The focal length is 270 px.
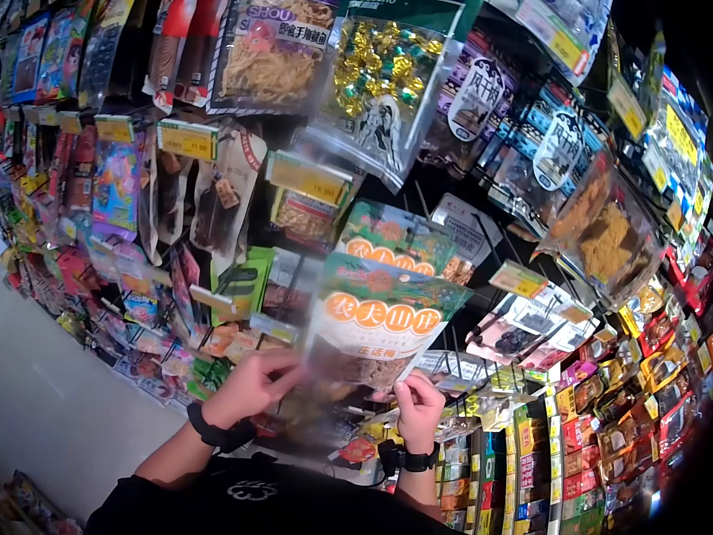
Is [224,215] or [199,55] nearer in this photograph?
[199,55]

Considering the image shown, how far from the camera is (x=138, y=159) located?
36.9 cm

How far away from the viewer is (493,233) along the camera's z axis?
51.8 cm

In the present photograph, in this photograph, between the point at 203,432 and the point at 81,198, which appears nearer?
the point at 203,432

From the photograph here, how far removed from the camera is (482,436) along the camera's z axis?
3.612ft

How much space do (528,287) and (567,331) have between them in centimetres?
32.1

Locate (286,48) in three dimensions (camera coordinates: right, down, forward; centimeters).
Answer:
(-7.8, -27.9, 25.7)

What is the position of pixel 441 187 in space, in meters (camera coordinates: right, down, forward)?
(0.168, -0.152, 0.495)

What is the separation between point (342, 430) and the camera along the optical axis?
37.27 inches

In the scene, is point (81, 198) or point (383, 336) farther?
point (81, 198)

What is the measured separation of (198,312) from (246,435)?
1.150ft

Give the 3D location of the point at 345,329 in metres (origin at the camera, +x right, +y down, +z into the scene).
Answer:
(-0.011, 0.069, 0.299)

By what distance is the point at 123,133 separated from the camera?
23.3 centimetres

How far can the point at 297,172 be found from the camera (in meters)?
0.260

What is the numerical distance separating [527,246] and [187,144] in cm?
57.2

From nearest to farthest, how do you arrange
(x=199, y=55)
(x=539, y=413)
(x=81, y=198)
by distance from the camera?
(x=199, y=55) → (x=81, y=198) → (x=539, y=413)

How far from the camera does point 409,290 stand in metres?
0.277

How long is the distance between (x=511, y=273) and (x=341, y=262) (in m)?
0.220

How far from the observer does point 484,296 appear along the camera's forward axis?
0.715 m

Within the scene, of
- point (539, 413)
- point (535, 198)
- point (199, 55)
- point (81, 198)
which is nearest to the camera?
point (199, 55)

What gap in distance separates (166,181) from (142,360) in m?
1.101

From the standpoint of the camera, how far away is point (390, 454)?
382mm

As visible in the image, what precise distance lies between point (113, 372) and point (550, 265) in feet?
6.508
